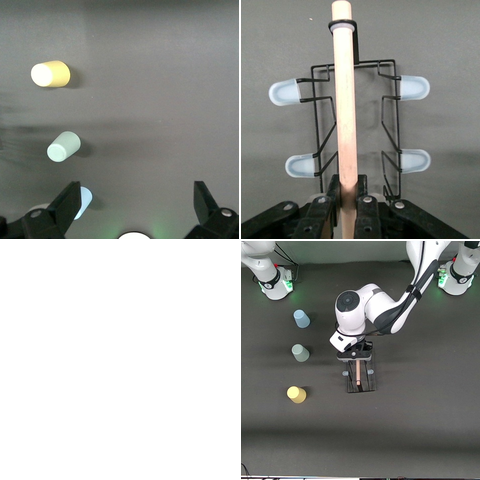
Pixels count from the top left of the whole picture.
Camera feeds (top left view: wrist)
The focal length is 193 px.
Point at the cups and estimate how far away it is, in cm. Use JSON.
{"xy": [64, 147], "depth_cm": 54.2}
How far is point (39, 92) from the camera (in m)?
0.582
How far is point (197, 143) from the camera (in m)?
0.605
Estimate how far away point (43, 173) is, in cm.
65.9
